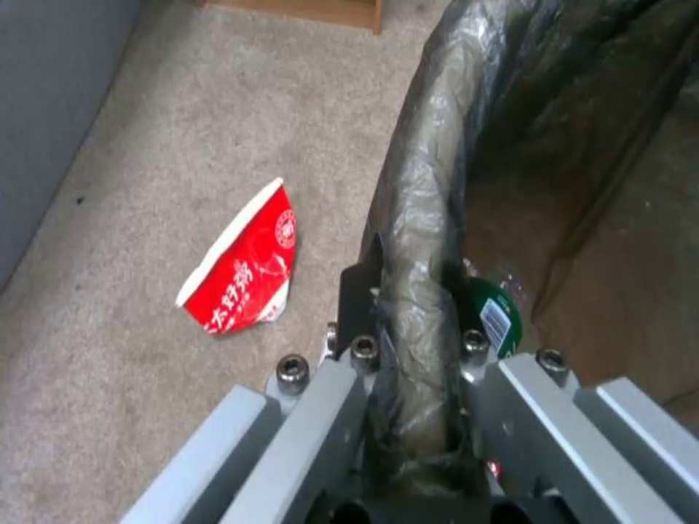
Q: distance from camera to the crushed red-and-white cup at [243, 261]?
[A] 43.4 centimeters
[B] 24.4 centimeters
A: [A]
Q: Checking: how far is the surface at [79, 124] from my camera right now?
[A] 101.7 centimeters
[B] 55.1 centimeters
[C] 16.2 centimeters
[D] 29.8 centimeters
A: [B]
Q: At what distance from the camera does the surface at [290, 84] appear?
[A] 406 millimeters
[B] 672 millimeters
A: [B]
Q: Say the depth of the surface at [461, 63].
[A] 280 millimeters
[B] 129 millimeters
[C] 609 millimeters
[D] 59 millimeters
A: [B]
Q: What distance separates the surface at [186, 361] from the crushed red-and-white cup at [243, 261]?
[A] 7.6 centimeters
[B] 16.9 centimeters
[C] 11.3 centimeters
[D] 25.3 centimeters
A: [C]
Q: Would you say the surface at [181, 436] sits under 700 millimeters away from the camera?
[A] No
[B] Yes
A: [B]
